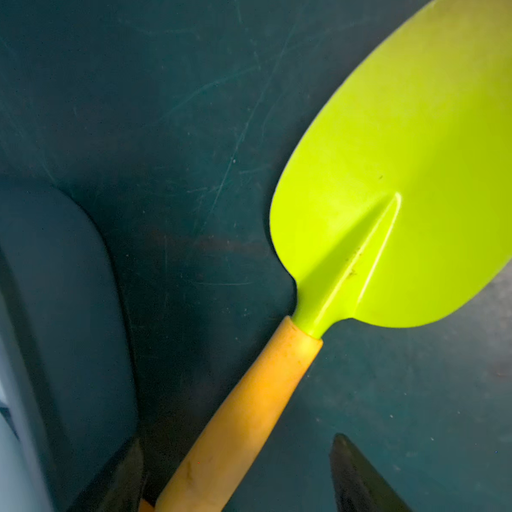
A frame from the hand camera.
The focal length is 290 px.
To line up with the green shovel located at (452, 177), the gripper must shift right.
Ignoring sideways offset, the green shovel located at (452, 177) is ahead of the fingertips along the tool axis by 32 mm.
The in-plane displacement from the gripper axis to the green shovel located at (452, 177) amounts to 70 mm right and 71 mm up.
